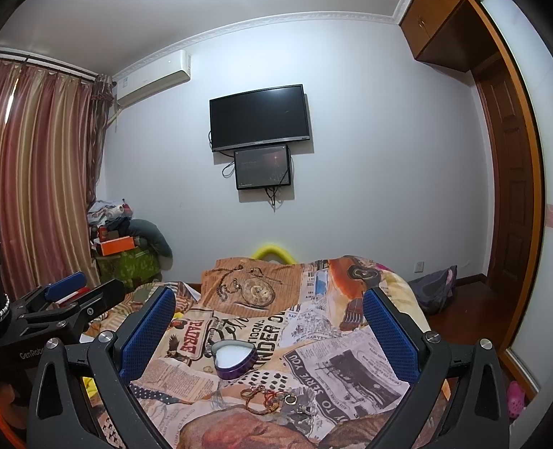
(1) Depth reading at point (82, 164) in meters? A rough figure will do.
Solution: about 1.4m
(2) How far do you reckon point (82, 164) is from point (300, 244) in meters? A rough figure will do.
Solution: about 2.1m
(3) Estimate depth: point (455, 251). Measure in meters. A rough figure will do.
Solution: about 1.5m
